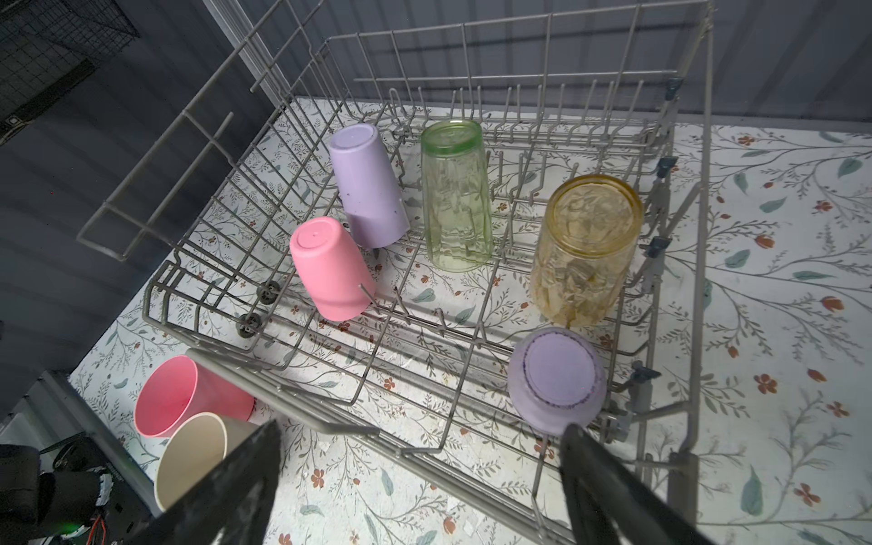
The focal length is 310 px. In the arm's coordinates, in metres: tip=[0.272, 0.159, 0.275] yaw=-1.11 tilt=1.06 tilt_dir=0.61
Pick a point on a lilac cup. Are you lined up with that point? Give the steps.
Lilac cup: pixel (555, 369)
Going straight down, the gripper lands at: (490, 467)
Offset right in the image: about 0.059 m
Offset up in the image: about 0.047 m
Image right, in the arm's axes = (cos(yaw), sin(yaw)) = (cos(-1.11), sin(-1.11)) = (0.445, -0.896)
Image up, in the arm's axes = (-sin(yaw), cos(yaw)) = (0.896, 0.445)
Move = offset right * image right + offset up * image up = 0.059 * (0.445, -0.896) + 0.047 * (0.896, 0.445) = (0.068, -0.032) m
Goal = tip + move = (0.272, 0.159) + (0.068, -0.032) = (0.340, 0.127) m
Length of the move = sqrt(0.068^2 + (-0.032)^2) = 0.075 m
Lined up (within 0.02 m)? 0.075 >= 0.02, so no
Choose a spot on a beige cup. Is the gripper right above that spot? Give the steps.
Beige cup: pixel (210, 434)
Going straight down, the gripper lands at: (490, 467)
Offset right in the image: about -0.285 m
Offset up in the image: about 0.025 m
Image right, in the arm's axes = (cos(yaw), sin(yaw)) = (cos(-1.11), sin(-1.11)) = (0.445, -0.896)
Image up, in the arm's axes = (-sin(yaw), cos(yaw)) = (0.896, 0.445)
Move = offset right * image right + offset up * image up = -0.285 * (0.445, -0.896) + 0.025 * (0.896, 0.445) = (-0.104, 0.266) m
Goal = tip + move = (0.272, 0.159) + (-0.104, 0.266) = (0.168, 0.425) m
Length of the move = sqrt((-0.104)^2 + 0.266^2) = 0.286 m
Lined up (within 0.02 m)? 0.286 >= 0.02, so no
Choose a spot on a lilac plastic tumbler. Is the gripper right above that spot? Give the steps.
Lilac plastic tumbler: pixel (368, 184)
Going straight down, the gripper lands at: (490, 467)
Offset right in the image: about -0.099 m
Offset up in the image: about 0.253 m
Image right, in the arm's axes = (cos(yaw), sin(yaw)) = (cos(-1.11), sin(-1.11)) = (0.445, -0.896)
Image up, in the arm's axes = (-sin(yaw), cos(yaw)) = (0.896, 0.445)
Move = offset right * image right + offset up * image up = -0.099 * (0.445, -0.896) + 0.253 * (0.896, 0.445) = (0.183, 0.201) m
Goal = tip + move = (0.272, 0.159) + (0.183, 0.201) = (0.455, 0.360) m
Length of the move = sqrt(0.183^2 + 0.201^2) = 0.272 m
Lined up (within 0.02 m)? 0.272 >= 0.02, so no
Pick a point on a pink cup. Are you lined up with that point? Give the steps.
Pink cup: pixel (328, 260)
Going straight down, the gripper lands at: (490, 467)
Offset right in the image: about -0.134 m
Offset up in the image: about 0.166 m
Image right, in the arm's axes = (cos(yaw), sin(yaw)) = (cos(-1.11), sin(-1.11)) = (0.445, -0.896)
Image up, in the arm's axes = (-sin(yaw), cos(yaw)) = (0.896, 0.445)
Move = offset right * image right + offset up * image up = -0.134 * (0.445, -0.896) + 0.166 * (0.896, 0.445) = (0.089, 0.194) m
Goal = tip + move = (0.272, 0.159) + (0.089, 0.194) = (0.361, 0.353) m
Length of the move = sqrt(0.089^2 + 0.194^2) = 0.213 m
Lined up (within 0.02 m)? 0.213 >= 0.02, so no
